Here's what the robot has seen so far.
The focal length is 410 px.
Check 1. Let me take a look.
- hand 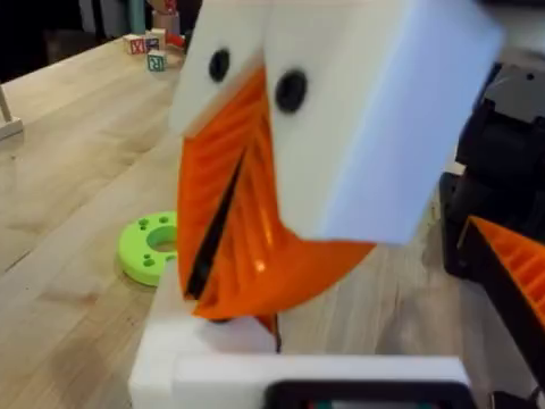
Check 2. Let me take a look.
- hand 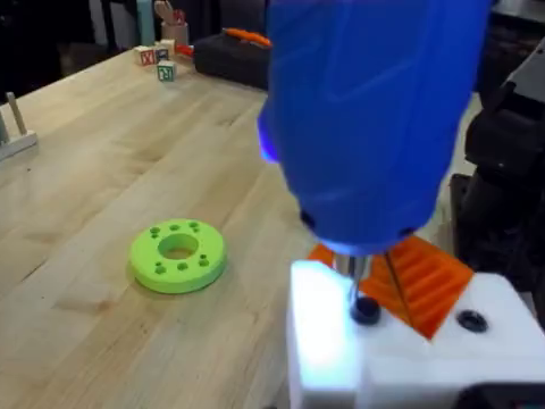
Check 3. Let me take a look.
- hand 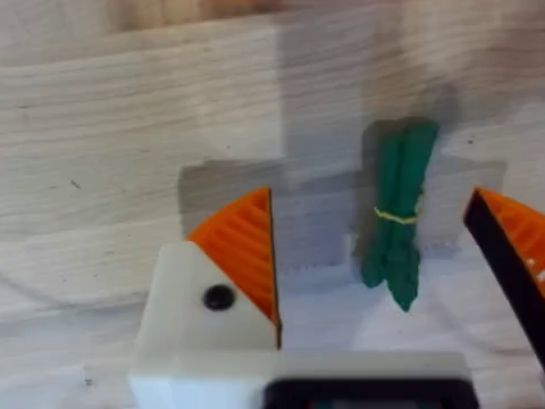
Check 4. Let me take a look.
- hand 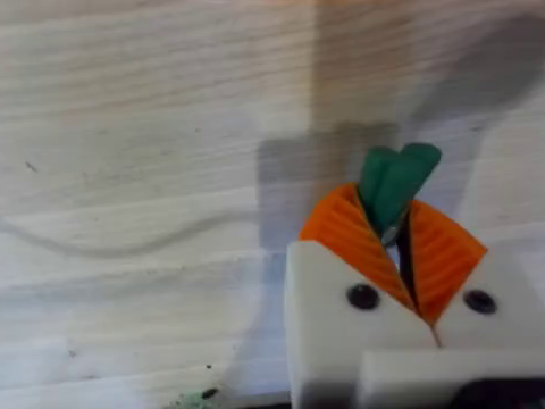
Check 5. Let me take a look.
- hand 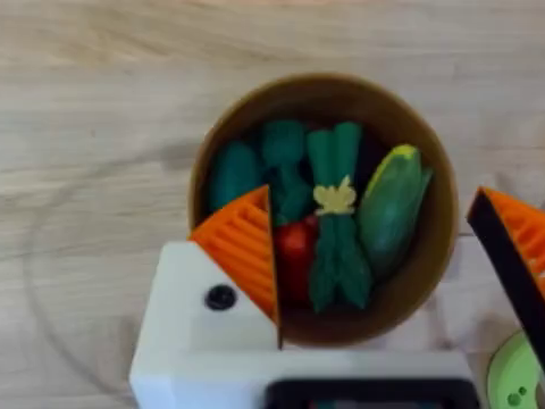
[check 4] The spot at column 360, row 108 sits 18.6 cm from the camera.
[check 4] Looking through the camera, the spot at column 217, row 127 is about 18.7 cm away.
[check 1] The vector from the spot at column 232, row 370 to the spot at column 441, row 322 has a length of 32.4 cm.
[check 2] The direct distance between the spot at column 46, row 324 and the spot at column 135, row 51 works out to 68.9 cm.
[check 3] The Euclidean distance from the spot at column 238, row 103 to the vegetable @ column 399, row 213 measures 10.2 cm.
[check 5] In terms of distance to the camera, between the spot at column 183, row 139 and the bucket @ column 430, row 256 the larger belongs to the spot at column 183, row 139.
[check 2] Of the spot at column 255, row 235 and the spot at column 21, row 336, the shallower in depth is the spot at column 21, row 336.
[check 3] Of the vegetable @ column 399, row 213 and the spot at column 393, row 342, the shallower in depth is the vegetable @ column 399, row 213.
